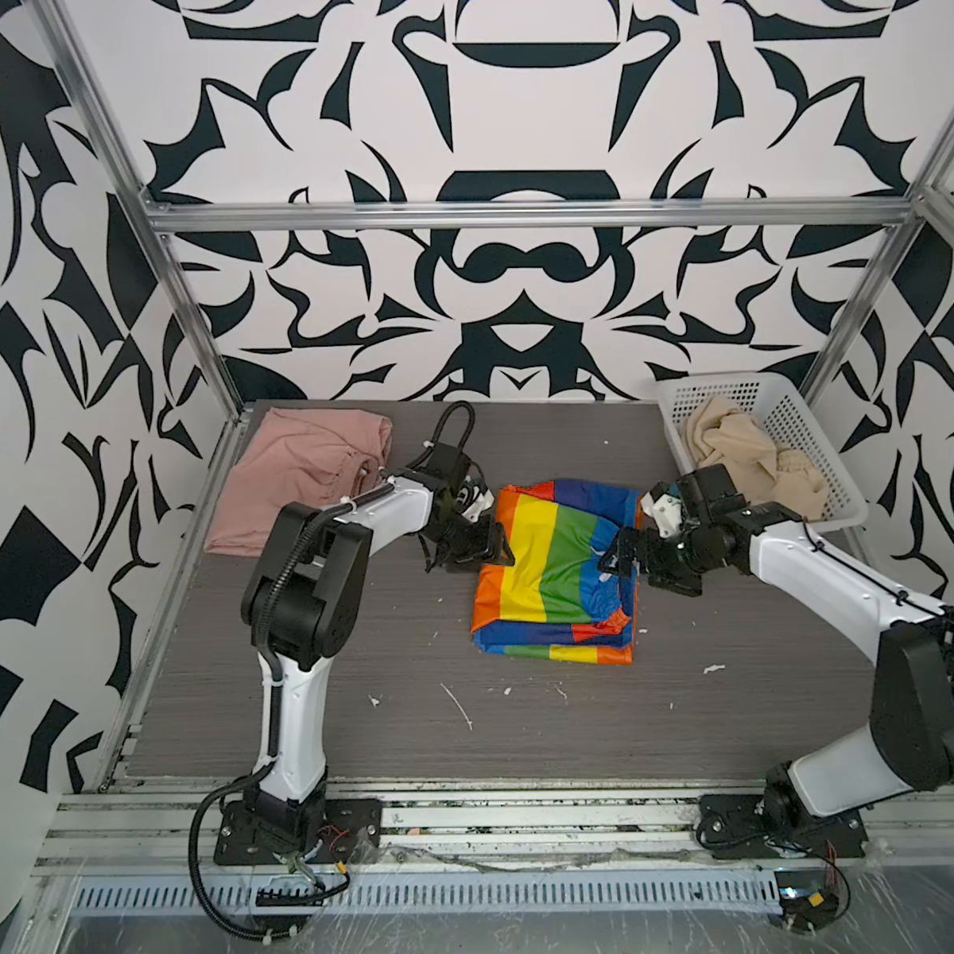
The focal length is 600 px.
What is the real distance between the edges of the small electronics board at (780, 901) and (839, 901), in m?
0.066
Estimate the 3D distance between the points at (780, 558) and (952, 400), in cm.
51.8
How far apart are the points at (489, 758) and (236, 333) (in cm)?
88.4
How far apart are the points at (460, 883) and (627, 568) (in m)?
0.431
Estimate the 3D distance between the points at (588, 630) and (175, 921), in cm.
61.5
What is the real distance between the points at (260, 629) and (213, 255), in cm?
73.9
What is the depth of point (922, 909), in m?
0.702
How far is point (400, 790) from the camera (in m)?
0.807
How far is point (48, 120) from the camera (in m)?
0.776
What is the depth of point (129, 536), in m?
0.946
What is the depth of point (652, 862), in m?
0.733
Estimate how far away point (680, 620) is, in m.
0.938
